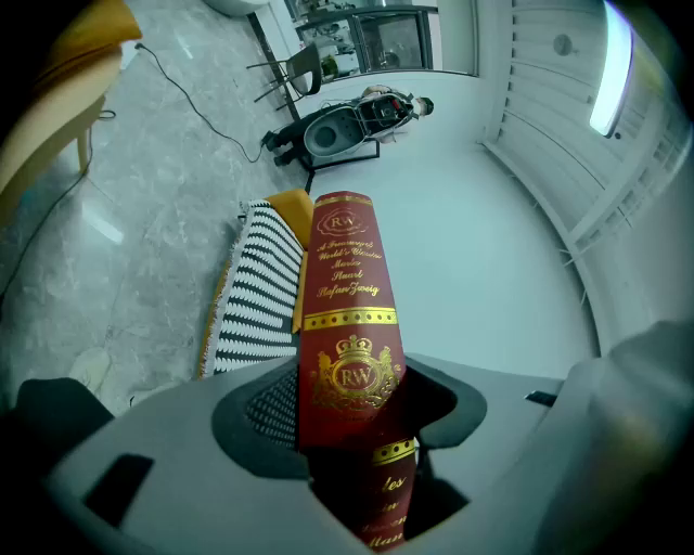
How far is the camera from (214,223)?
752 millimetres

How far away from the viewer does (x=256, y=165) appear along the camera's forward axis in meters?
1.061

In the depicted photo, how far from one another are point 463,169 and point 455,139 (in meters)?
0.755

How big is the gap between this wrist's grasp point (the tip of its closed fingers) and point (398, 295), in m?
1.071

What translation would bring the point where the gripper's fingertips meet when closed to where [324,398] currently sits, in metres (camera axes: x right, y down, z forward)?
(-0.020, 0.012, -0.034)

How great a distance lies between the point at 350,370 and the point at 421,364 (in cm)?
4.1

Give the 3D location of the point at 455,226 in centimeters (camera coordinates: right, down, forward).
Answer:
(93.7, -44.0, 124.1)

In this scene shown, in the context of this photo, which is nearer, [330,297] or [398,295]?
[330,297]

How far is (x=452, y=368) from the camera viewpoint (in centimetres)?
7.2

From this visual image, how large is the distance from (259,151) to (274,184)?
324 mm

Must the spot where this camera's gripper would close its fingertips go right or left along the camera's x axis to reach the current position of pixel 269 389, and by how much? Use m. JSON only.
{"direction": "left", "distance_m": 0.045}

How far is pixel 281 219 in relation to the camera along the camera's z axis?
831mm

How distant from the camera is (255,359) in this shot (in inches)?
21.83

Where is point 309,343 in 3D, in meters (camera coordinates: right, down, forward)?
(-0.023, 0.039, 0.091)

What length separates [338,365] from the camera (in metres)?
0.081

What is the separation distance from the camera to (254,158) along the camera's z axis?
1.026m

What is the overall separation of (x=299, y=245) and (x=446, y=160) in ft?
6.774

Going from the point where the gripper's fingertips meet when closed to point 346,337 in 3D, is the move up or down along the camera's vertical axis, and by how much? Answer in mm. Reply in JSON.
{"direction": "up", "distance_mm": 20}

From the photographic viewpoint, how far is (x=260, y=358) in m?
0.580

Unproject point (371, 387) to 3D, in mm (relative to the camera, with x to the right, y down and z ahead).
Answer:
(12, 59, 77)

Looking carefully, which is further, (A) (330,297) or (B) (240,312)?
(B) (240,312)

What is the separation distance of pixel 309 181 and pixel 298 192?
4.753 ft

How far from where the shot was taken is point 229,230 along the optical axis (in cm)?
85.9

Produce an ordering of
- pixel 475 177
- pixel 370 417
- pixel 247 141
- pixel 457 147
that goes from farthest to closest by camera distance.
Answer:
pixel 457 147, pixel 475 177, pixel 247 141, pixel 370 417

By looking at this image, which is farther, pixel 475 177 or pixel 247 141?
pixel 475 177

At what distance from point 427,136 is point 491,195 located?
1177 mm

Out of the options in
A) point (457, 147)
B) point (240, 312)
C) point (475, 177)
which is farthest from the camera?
point (457, 147)
